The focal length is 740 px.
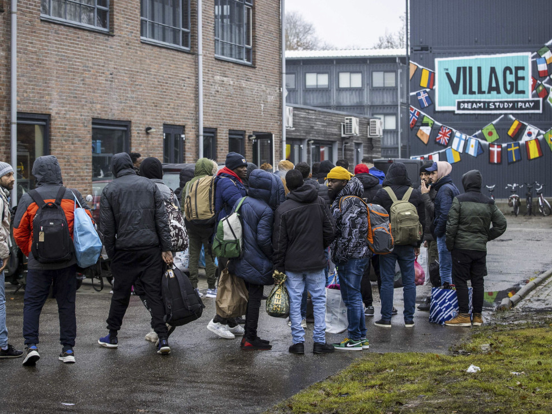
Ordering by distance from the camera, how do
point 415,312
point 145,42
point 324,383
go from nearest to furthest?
point 324,383, point 415,312, point 145,42

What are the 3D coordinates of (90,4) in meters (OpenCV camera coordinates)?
(-3.86, -4.23, 15.44)

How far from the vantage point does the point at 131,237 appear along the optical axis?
23.0ft

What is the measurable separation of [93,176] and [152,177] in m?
8.12

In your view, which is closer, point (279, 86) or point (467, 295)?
point (467, 295)

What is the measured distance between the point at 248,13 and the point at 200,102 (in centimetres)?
410

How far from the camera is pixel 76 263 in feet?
22.6

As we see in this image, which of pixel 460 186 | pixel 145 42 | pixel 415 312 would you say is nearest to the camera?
pixel 415 312

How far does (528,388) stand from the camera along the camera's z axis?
18.8 feet

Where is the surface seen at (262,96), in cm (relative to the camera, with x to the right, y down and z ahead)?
(-38, -321, 2164)

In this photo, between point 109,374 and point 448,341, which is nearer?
point 109,374

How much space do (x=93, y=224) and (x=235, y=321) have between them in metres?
2.14

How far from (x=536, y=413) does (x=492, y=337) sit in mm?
3120

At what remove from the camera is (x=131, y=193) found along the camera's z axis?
706cm

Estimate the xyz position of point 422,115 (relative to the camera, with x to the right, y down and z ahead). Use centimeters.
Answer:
(739, -462, 3761)

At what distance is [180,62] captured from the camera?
18.0 m

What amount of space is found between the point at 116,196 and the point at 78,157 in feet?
27.0

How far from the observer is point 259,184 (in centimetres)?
751

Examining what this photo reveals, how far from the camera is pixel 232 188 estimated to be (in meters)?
8.56

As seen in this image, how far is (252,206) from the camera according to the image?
7497 millimetres

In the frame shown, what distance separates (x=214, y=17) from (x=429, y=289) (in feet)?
34.4

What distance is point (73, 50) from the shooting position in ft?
48.2

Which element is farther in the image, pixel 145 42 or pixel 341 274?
pixel 145 42
